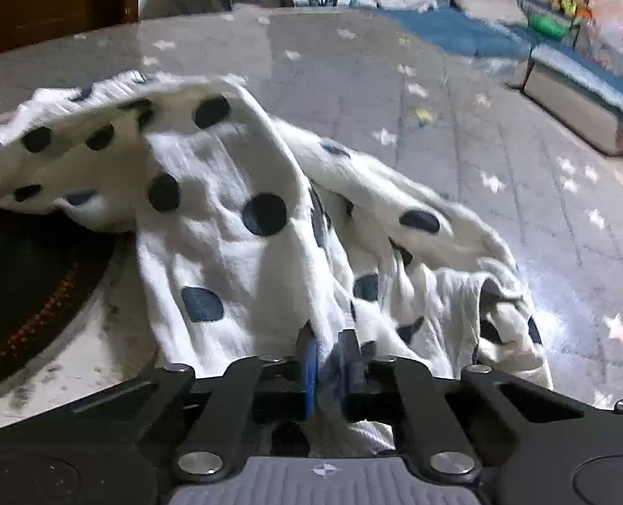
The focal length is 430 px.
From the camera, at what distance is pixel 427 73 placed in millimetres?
476

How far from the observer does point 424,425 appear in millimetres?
73

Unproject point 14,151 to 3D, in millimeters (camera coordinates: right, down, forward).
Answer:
(-172, -56, 201)

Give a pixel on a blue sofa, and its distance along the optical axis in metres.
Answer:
[461, 32], 1.900 metres

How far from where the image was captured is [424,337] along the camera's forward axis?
7.04 inches

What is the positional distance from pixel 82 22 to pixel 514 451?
2.493 metres

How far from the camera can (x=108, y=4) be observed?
181.6 centimetres

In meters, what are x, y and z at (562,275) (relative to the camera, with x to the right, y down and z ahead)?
(0.174, 0.018, 0.264)

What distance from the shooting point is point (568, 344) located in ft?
0.730

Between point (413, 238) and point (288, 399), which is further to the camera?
point (413, 238)

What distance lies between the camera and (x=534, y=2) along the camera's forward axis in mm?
2340

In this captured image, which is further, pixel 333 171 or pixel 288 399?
pixel 333 171

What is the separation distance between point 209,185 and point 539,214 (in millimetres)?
259

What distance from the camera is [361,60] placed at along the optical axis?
1.533 feet

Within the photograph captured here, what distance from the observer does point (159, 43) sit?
428mm

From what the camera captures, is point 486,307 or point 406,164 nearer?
point 486,307

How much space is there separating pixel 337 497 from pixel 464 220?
0.193 meters

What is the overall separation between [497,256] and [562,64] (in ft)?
7.970

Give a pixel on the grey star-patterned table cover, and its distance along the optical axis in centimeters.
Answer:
(527,153), 37.9 centimeters
